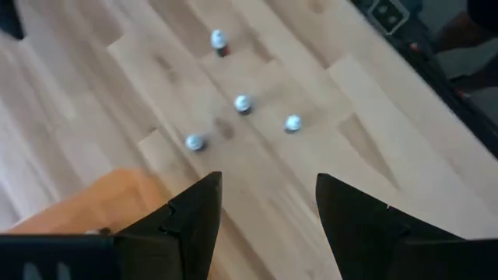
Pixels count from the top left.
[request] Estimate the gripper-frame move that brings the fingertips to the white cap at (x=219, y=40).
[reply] Left 51 mm, up 68 mm and forward 243 mm
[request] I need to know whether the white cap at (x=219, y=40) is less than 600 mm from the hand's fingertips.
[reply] Yes
